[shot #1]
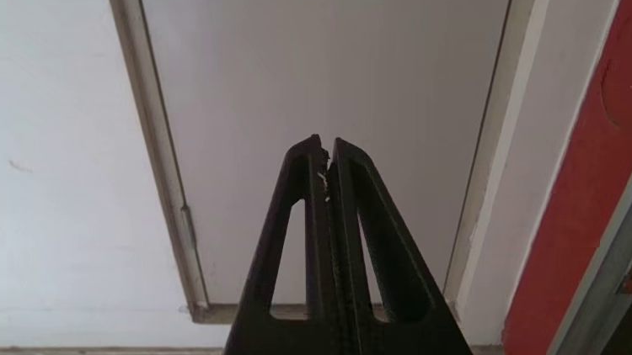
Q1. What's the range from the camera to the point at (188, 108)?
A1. About 87.3 cm.

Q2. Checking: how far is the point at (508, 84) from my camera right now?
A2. About 84.8 cm.

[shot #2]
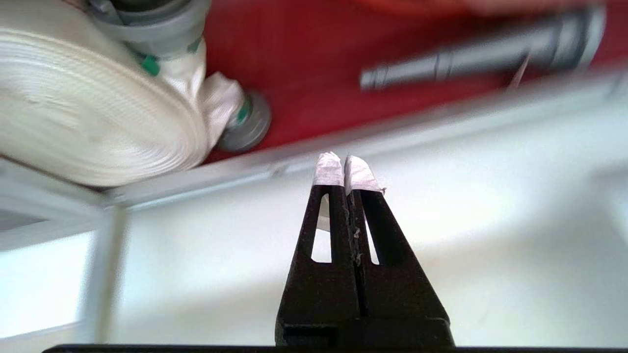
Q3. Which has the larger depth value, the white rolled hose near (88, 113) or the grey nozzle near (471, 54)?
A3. The grey nozzle.

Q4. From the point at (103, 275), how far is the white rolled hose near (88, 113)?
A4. About 20.9 cm.

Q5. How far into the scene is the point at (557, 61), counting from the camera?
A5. About 41.7 cm.

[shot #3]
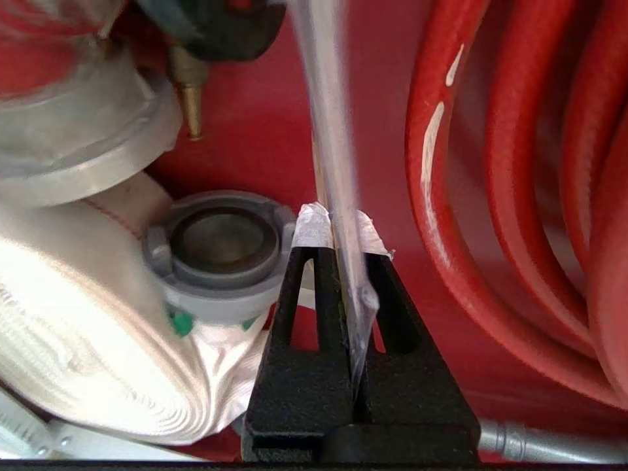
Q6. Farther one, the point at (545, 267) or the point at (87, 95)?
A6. The point at (545, 267).

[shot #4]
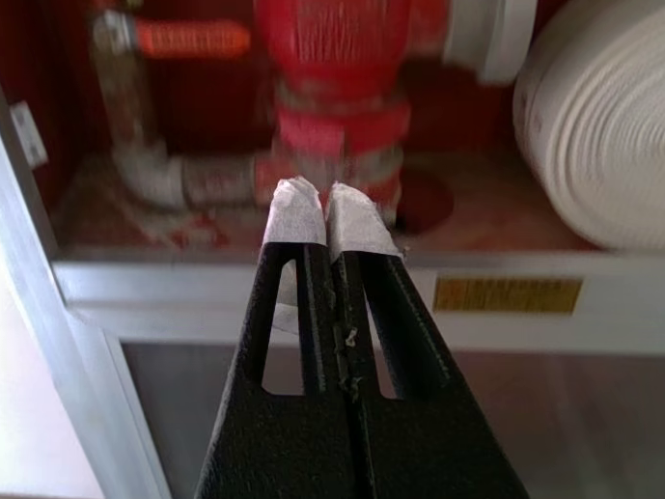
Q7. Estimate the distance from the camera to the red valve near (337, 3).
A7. About 34.1 cm.

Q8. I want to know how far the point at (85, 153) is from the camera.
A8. About 54.5 cm.

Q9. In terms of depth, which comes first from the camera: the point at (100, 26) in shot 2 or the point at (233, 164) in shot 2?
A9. The point at (100, 26) in shot 2.

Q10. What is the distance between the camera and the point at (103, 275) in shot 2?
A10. About 40.1 cm.

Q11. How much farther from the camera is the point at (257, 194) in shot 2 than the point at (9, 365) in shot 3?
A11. 12.4 cm.

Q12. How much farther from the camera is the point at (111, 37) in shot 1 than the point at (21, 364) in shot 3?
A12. 43.8 cm.

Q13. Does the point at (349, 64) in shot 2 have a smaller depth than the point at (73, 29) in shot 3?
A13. No.

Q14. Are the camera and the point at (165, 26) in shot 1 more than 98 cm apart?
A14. No.

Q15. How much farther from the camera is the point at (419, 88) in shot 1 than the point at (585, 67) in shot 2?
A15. 43.8 cm.

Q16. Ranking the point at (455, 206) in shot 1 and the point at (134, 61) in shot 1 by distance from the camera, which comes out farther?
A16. The point at (455, 206) in shot 1.

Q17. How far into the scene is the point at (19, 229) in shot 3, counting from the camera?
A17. About 21.8 cm.

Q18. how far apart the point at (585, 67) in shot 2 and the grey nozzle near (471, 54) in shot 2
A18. About 14.1 cm.

